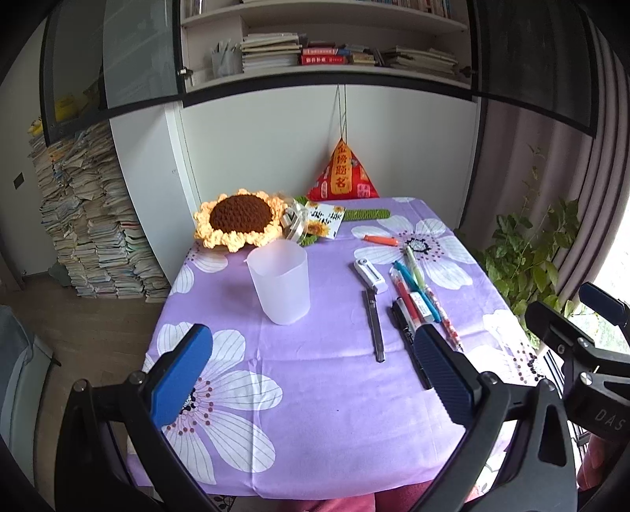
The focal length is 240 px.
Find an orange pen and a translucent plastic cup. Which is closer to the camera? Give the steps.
Orange pen: at (380, 239), depth ≈ 46.3 cm
Translucent plastic cup: at (280, 286), depth ≈ 28.2 cm
Compare the depths: 28.2 < 46.3
Answer: translucent plastic cup
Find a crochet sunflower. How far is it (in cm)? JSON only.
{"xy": [240, 219], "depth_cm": 44.3}
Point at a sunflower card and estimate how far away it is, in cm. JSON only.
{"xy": [325, 217], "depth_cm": 50.0}
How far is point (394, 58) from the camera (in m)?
0.639
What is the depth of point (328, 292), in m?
0.376
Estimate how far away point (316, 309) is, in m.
0.349
